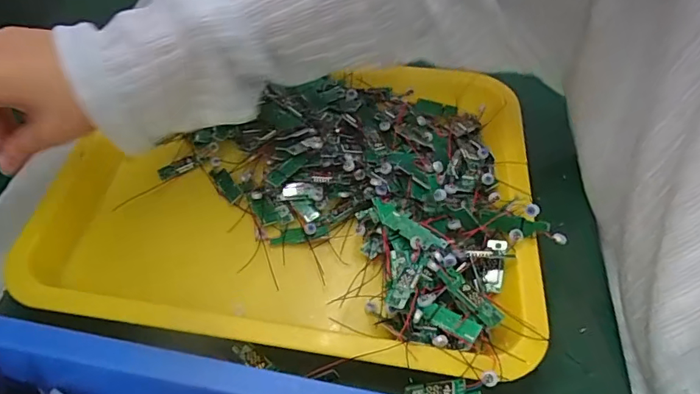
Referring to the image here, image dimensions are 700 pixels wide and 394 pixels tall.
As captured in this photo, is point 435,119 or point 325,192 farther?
point 435,119

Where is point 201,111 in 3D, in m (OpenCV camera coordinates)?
(-0.100, -0.057, 0.319)

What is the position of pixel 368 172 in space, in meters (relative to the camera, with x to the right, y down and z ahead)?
(0.012, -0.017, 0.357)

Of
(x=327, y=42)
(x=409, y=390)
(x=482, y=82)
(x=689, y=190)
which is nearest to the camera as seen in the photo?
(x=689, y=190)

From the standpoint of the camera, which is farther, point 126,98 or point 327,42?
point 327,42

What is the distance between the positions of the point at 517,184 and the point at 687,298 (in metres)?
0.13

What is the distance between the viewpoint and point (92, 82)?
0.850 feet

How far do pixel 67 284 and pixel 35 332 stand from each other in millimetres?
40

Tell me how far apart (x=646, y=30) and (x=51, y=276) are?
0.36m

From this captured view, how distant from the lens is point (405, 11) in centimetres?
33.6

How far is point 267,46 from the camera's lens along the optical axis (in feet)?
1.02

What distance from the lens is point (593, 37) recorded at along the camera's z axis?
292 mm

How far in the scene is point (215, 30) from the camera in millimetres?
281

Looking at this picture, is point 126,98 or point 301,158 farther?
point 301,158

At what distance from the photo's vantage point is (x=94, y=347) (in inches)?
9.73

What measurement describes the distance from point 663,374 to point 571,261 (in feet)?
0.33

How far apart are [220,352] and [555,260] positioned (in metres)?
0.23

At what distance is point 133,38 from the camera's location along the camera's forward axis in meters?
0.26

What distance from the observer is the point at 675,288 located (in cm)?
24.6

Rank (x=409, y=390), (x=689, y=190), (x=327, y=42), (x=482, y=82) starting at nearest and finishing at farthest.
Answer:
(x=689, y=190), (x=409, y=390), (x=327, y=42), (x=482, y=82)

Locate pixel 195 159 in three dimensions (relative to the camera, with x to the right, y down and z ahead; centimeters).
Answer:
(-12.5, -3.1, 38.3)

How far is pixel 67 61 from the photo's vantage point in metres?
0.26

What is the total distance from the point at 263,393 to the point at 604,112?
0.26m
